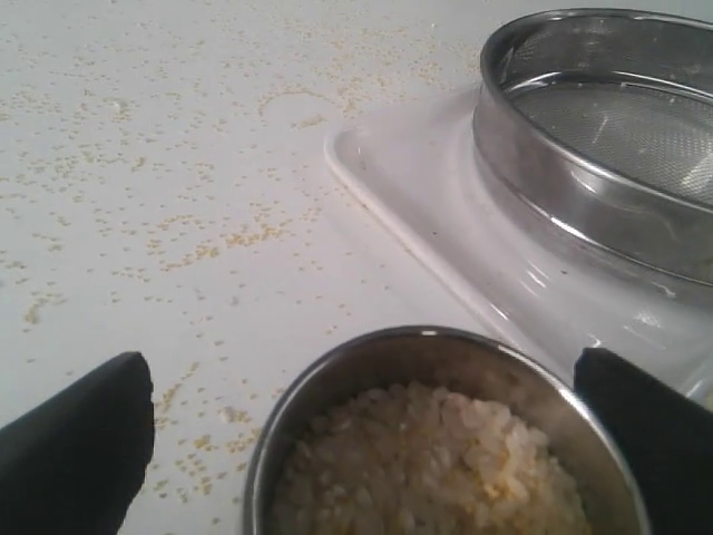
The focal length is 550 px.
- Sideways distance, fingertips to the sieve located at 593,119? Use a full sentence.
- Measured sideways from the fingers, the position of the sieve located at 593,119 is 13.6 cm to the right.
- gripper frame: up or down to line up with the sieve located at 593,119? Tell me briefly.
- Move the gripper up.
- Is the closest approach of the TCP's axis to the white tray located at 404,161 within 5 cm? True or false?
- true
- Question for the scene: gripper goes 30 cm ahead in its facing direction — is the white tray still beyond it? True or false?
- false
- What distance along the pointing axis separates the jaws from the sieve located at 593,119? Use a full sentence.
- The forward offset of the sieve located at 593,119 from the gripper's fingertips along the tool axis is 22.4 cm.
